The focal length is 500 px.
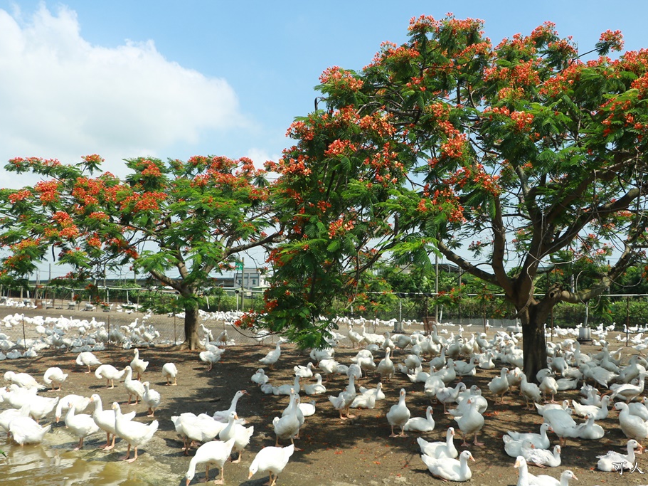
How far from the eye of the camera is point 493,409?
9.51 metres

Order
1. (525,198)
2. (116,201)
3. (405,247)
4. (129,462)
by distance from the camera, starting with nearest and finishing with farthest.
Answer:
(405,247) → (129,462) → (525,198) → (116,201)

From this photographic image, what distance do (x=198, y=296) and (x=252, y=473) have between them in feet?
29.1

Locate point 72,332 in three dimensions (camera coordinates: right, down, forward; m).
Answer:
(-11.78, 4.20, 23.59)

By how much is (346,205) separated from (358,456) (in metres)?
3.69

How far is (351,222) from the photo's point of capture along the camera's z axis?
6.98 meters

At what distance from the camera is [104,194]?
13.9 meters

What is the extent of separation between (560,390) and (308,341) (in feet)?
22.3

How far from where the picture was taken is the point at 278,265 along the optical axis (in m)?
7.35

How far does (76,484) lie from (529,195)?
8483 millimetres

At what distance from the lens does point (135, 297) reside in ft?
139

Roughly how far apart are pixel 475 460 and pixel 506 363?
726cm

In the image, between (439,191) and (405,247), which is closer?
(405,247)

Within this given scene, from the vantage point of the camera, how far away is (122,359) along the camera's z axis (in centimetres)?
1521

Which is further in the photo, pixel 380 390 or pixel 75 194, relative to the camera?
pixel 75 194

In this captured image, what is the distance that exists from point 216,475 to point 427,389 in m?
4.57

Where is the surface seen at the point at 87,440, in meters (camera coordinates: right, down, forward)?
(-3.85, 3.23, 8.22)

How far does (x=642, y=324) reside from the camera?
25558 mm

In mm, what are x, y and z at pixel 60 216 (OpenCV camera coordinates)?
(-6759, -675, 12914)

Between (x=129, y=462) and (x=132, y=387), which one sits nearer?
(x=129, y=462)

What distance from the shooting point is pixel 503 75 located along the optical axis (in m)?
9.00

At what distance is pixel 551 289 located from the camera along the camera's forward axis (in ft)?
32.9

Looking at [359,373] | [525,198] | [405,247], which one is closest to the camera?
[405,247]
